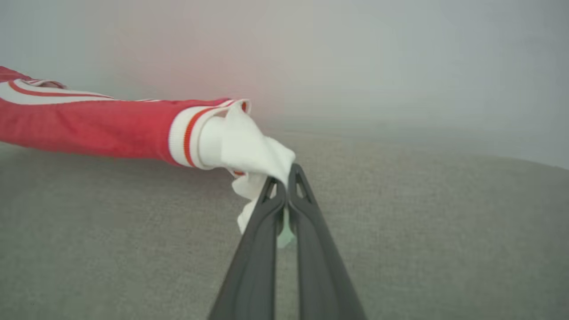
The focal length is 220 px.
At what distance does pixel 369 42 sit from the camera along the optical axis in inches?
10.89

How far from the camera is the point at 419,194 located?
0.725 feet

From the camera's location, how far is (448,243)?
184 mm

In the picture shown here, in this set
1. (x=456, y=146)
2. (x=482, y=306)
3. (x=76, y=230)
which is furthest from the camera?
(x=456, y=146)

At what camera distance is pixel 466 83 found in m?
0.288

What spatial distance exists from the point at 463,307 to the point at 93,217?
33.3cm

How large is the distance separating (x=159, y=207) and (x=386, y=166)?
24.7 centimetres

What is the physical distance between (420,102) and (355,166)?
6.81 inches

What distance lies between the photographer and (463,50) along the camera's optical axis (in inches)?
10.21

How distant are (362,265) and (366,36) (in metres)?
0.262

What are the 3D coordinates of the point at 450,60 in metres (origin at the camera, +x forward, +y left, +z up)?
(0.271, -0.215, 0.124)

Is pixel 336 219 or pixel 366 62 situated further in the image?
pixel 366 62

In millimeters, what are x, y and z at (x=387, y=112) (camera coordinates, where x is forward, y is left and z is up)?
(349, -168, 72)

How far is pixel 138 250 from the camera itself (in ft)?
0.616

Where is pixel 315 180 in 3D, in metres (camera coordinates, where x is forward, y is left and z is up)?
(0.234, -0.034, -0.024)

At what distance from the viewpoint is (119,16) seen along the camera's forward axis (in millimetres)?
317

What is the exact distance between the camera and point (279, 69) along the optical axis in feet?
1.083

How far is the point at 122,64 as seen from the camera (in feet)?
1.268

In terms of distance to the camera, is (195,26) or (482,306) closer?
(482,306)

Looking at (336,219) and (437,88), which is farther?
(437,88)

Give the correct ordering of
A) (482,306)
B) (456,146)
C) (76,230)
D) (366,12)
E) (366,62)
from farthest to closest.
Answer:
(456,146) > (366,62) > (366,12) > (76,230) > (482,306)

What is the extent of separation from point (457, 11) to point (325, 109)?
0.659ft

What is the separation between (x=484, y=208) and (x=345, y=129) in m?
0.228
